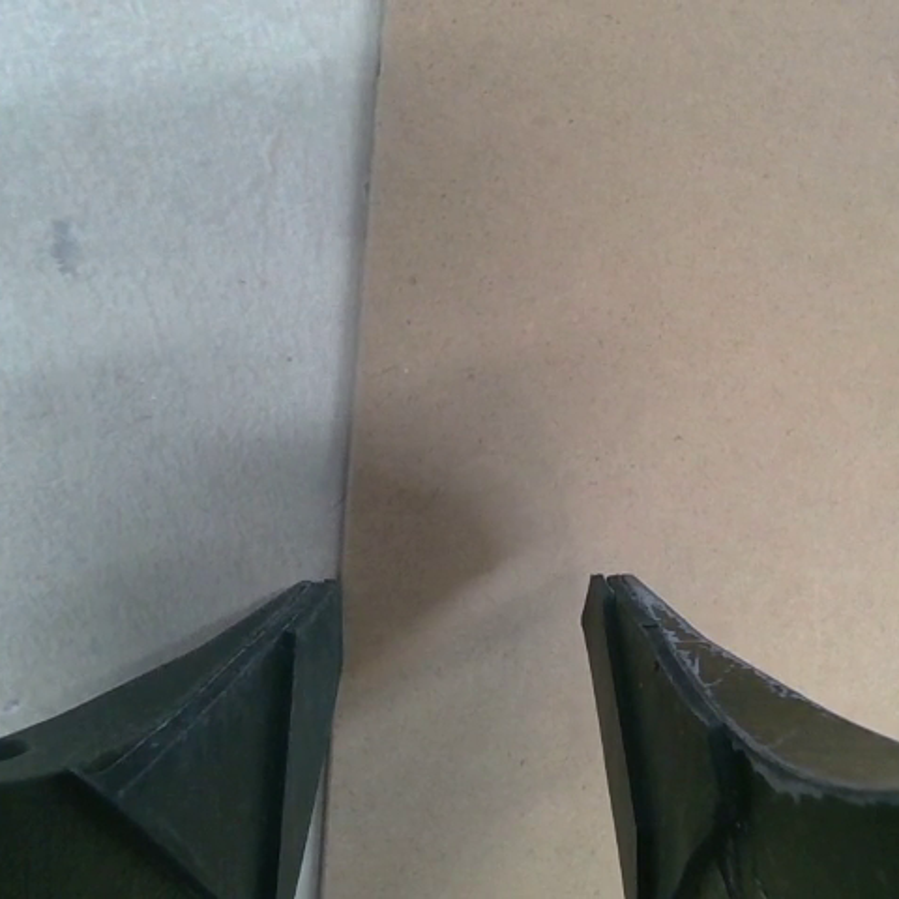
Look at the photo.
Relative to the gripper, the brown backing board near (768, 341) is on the right.
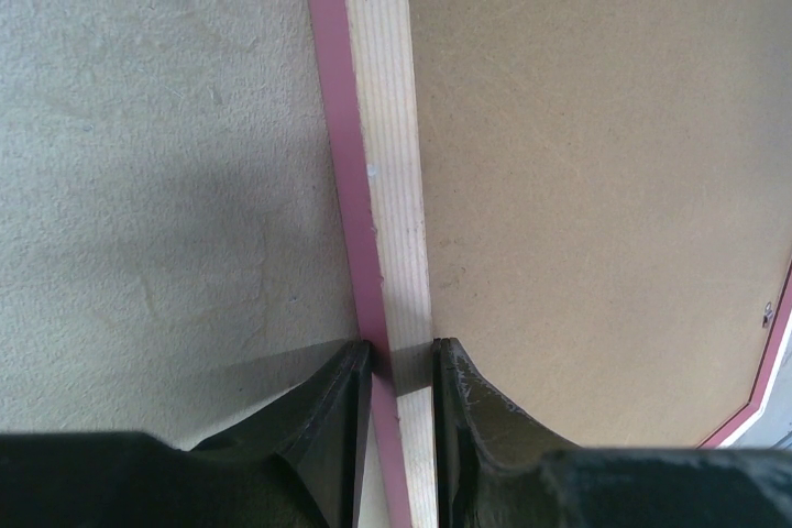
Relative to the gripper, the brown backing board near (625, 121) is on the right.
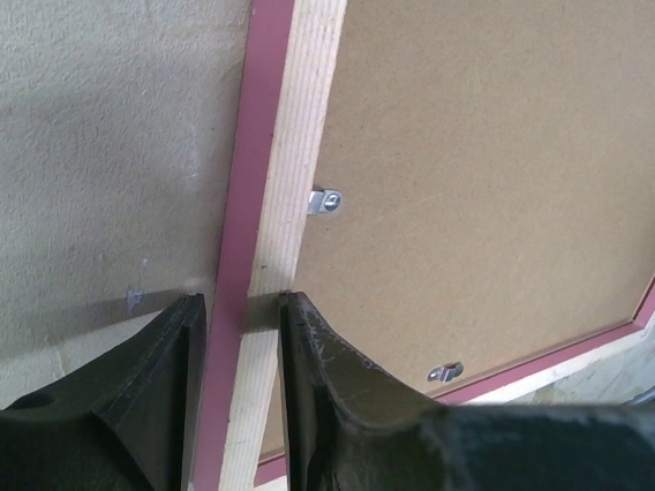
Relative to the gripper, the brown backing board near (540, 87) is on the right.
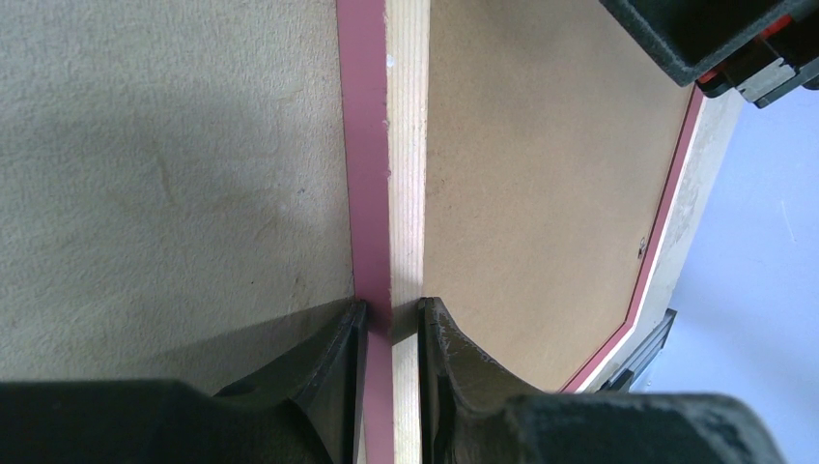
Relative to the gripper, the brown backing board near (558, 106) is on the right.
